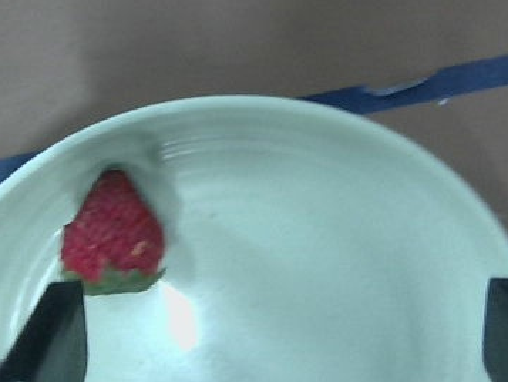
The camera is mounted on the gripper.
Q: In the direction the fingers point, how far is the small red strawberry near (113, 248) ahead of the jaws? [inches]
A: around 1.2 inches
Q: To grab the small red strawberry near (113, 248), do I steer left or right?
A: left
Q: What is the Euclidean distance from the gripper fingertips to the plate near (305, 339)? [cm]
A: around 7.5 centimeters
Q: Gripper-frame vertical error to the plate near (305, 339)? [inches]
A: down by 1.8 inches
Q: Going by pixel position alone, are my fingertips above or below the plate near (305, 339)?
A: above
